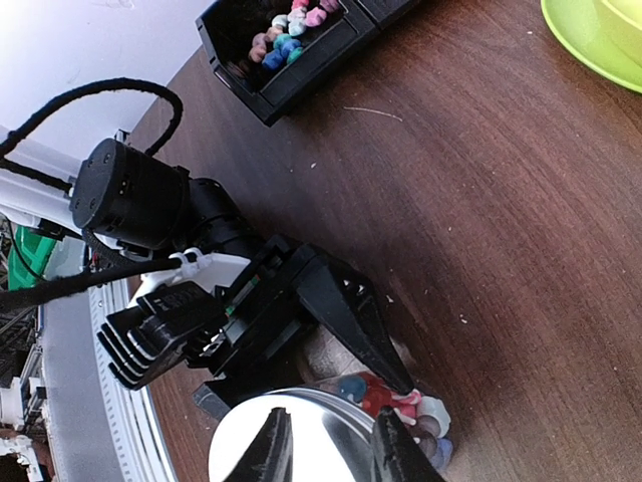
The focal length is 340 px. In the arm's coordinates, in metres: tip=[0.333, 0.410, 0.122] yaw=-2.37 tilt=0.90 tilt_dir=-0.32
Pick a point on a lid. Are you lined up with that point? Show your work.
Lid: at (331, 427)
Going straight down, the gripper lands at: (350, 414)
Gap right in the picture ≈ -0.006 m
Gap up in the picture ≈ -0.004 m
Picture right, in the arm's axes = (cos(yaw), sin(yaw)) = (cos(-2.37), sin(-2.37)) = (-0.717, -0.697)
Picture up, in the arm's axes = (-sin(yaw), cos(yaw)) = (0.697, -0.717)
Move = gap right × picture right + gap up × picture up = -0.006 × (-0.717, -0.697) + (-0.004) × (0.697, -0.717) = (0.002, 0.007) m
Goal = tip + move = (0.333, 0.410) + (0.002, 0.007) = (0.335, 0.417) m
Distance to move = √(0.002² + 0.007²) = 0.007 m
Lined up (within 0.02 m)? 0.007 < 0.02, so yes
